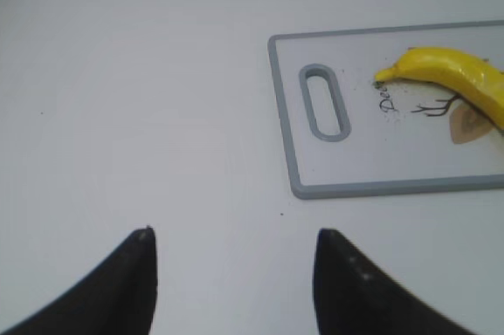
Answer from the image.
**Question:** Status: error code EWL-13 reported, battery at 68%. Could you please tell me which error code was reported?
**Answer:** The error code is EWL-13.

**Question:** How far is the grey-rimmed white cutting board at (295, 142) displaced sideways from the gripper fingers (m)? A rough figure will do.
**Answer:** 0.06 m to the right.

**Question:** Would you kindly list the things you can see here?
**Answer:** A banana, a cutting board and two gripper fingers.

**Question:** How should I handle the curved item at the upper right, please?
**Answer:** Please grip it gently around its middle, so that it isn't squashed.

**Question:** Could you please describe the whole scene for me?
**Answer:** A white cutting board with a grey rim and a handle slot lies on a plain white surface, running out of view at the right. A yellow banana rests on the board, near some dark and brown markings. Two dark gripper fingers show at the bottom of the view.

